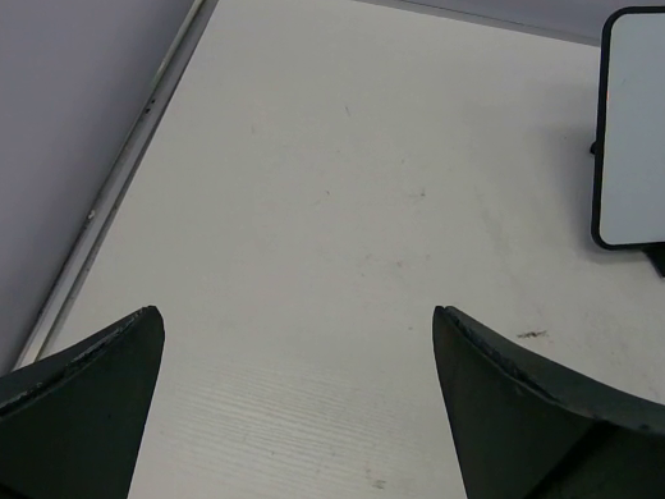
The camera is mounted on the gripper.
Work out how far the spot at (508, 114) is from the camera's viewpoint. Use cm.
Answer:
58 cm
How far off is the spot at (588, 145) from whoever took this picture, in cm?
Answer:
56 cm
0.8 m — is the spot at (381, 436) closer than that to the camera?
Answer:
yes
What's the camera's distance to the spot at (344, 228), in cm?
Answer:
49 cm
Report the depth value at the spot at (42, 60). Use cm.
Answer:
42 cm
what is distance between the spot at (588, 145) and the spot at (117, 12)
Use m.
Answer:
0.53 m
